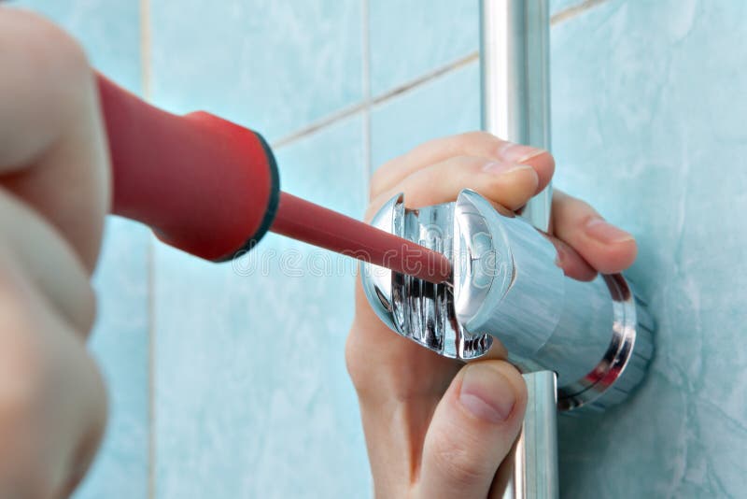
Q: is the red screwdriver thinner than 1.5 centimetres across
A. No B. Yes
A: A. No
